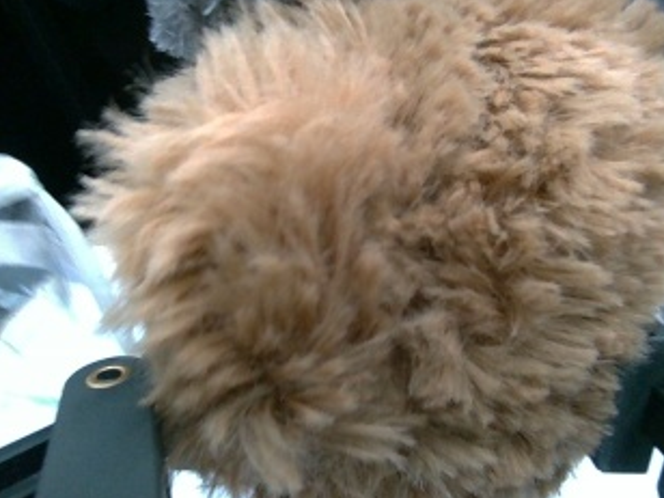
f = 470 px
Looking through the camera, pixel <468, 274> is about 6.5 centimeters away.
The distance between the lens and pixel <162, 154> is 6.5 centimeters.
From where the picture was taken, pixel <24, 35> is about 136.6 centimeters away.
